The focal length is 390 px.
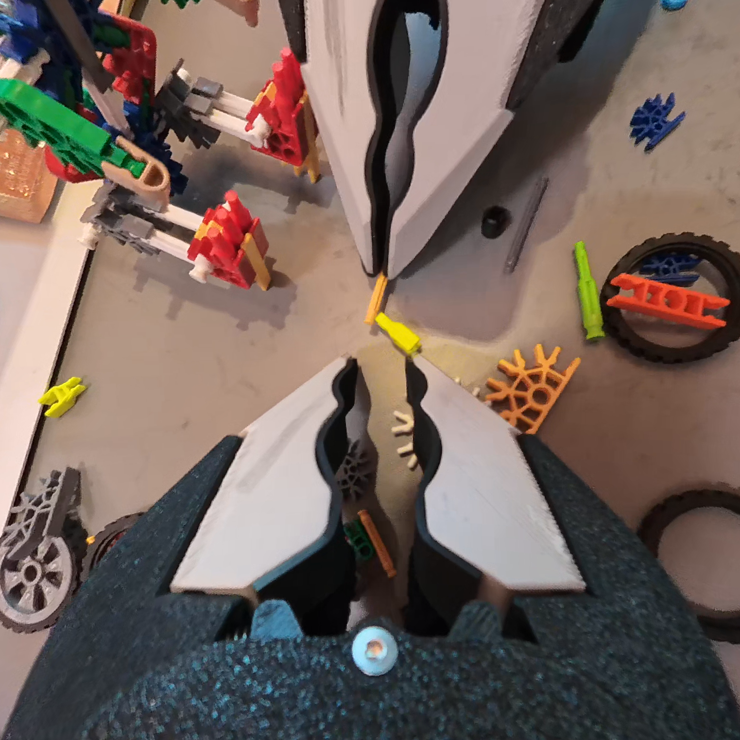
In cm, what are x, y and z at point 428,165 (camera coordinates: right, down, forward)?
(1.8, -6.0, 12.1)

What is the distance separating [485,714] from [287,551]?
3.8 cm

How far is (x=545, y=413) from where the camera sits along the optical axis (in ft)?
0.438

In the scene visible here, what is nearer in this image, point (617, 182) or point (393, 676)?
point (393, 676)

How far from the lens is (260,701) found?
4.4 cm

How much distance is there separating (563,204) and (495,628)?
0.510 ft

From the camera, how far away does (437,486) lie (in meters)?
0.079

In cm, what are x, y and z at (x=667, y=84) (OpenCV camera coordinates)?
(11.6, -11.0, 15.9)

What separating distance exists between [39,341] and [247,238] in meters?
0.125

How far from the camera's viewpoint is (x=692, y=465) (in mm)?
126

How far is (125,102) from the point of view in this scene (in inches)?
6.14

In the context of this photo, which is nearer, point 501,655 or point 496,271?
point 501,655

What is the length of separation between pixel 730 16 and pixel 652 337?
13.3 centimetres

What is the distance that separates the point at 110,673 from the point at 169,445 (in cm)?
12.6

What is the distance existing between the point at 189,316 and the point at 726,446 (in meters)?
0.212

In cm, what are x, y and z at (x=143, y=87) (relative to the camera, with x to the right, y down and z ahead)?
(-8.4, -10.3, 15.8)

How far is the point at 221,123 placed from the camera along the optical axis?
16.3 cm

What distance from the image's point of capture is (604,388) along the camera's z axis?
0.452ft

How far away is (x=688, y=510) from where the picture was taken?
11.9cm

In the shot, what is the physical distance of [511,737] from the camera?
0.131 ft
